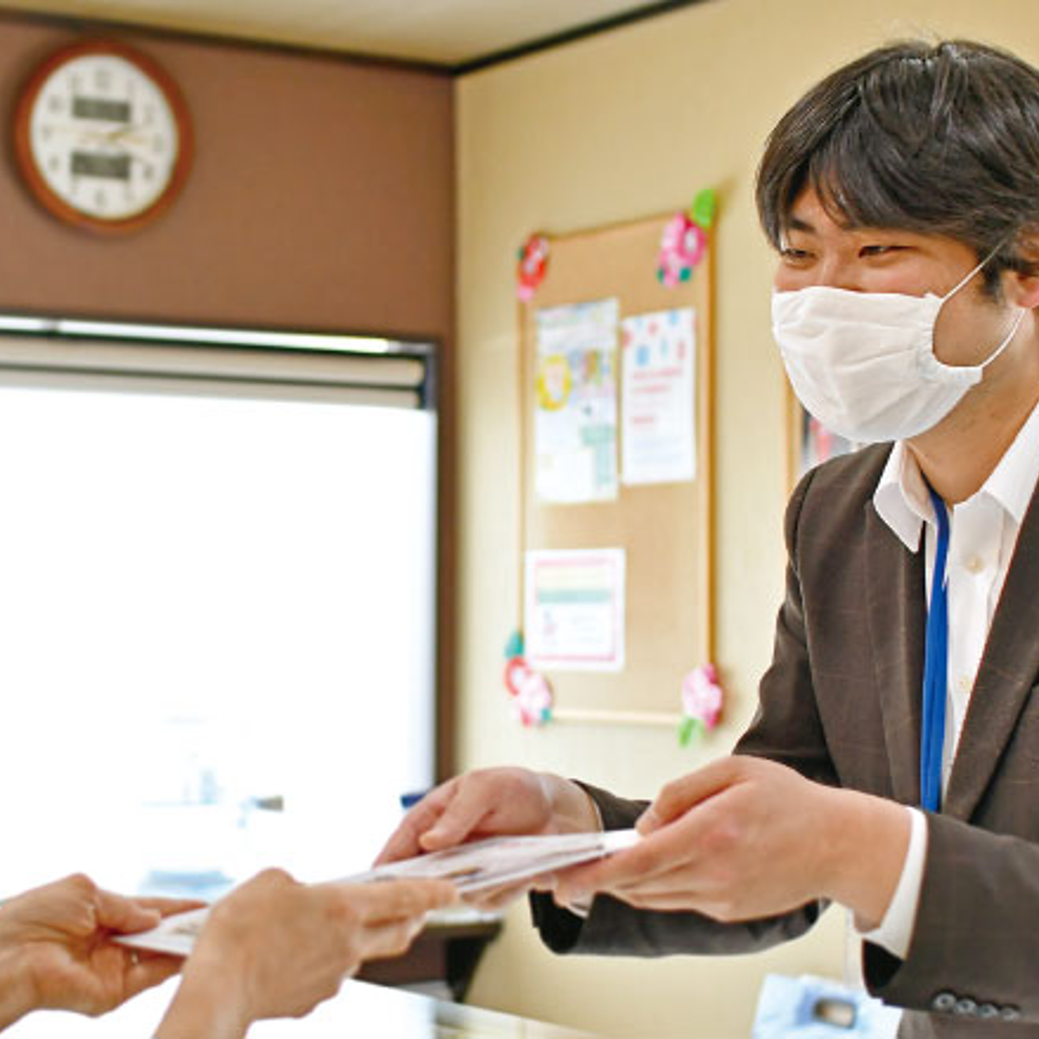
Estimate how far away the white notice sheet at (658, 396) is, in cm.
423.8
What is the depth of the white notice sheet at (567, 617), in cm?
445.3
